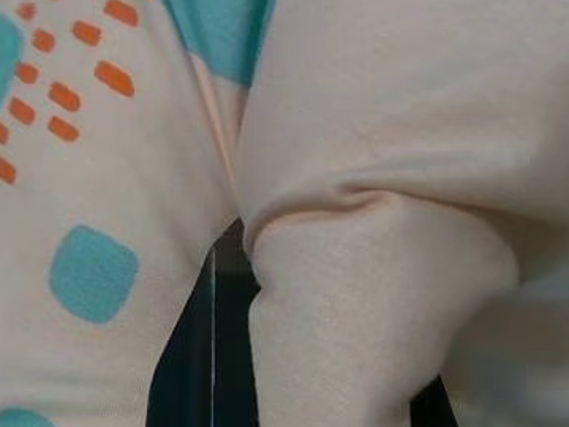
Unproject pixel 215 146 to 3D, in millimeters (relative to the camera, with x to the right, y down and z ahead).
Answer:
(-12, -11, 108)

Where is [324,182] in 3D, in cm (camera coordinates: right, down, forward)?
(0.4, -0.3, 7.1)

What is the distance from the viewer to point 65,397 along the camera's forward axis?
0.108 metres

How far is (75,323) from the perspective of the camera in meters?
0.109

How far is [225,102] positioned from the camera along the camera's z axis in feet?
0.340

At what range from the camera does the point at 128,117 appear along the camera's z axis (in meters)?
0.114

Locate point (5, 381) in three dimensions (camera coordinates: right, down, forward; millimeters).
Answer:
(-49, 30, 112)

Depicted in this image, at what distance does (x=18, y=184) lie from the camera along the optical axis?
0.389ft

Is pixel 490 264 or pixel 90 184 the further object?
pixel 90 184

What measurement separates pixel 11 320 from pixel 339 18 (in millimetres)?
78

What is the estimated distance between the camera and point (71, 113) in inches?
4.58

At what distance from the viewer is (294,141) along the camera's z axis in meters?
0.076

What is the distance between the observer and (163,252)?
0.356 feet

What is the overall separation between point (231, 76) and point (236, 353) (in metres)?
0.050

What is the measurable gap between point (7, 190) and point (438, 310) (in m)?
0.088

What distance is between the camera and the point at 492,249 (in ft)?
0.234

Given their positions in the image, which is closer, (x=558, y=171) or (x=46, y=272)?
(x=558, y=171)

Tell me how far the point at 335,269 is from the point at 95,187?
6.1cm

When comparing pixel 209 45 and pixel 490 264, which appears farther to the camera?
pixel 209 45
